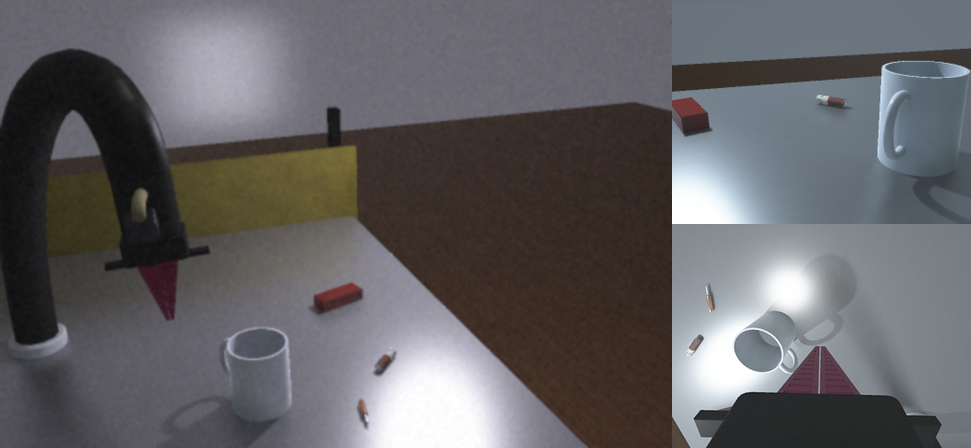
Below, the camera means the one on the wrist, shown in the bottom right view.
Estimate the distance between the camera and the battery at pixel column 693, row 347. No need to be exact.
Approximately 37 centimeters
Range to the mug at pixel column 764, row 346? No need to be exact.
Approximately 35 centimeters
Say whether point column 777, row 260 sits closer to the lens than point column 870, row 358 does. True or false?
True
